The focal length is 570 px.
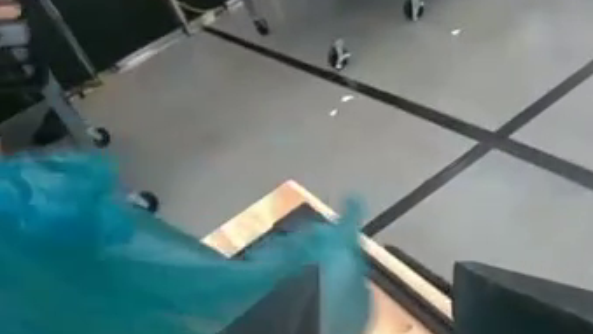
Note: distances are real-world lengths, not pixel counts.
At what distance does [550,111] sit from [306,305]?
7.295ft

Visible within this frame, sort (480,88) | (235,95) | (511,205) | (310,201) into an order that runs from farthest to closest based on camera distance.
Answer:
(235,95) > (480,88) > (511,205) > (310,201)

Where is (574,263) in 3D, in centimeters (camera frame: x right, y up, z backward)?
(76.8, -26.6, -150.5)

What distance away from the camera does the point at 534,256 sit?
1.582 metres

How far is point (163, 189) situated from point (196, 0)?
2.321m

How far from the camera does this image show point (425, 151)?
219.3 centimetres

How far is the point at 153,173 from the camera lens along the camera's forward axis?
9.746 ft

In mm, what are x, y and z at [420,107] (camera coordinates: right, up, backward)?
(545, 258, -2457)

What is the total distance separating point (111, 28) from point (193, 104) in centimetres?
138.2

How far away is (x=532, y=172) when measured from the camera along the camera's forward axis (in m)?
1.862

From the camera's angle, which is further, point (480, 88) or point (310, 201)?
point (480, 88)

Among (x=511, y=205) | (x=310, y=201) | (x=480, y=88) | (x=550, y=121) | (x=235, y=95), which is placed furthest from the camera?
(x=235, y=95)

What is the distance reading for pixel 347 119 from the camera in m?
2.632

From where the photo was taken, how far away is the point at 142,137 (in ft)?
11.205

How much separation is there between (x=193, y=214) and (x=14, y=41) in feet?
7.323

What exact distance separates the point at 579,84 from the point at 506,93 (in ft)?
0.923

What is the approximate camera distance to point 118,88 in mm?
4334

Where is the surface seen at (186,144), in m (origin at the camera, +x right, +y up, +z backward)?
(-0.589, 0.120, -3.107)

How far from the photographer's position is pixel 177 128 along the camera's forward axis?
330.1cm

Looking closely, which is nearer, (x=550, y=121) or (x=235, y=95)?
(x=550, y=121)

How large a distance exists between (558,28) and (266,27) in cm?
206.7

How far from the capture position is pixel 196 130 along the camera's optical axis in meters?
3.171
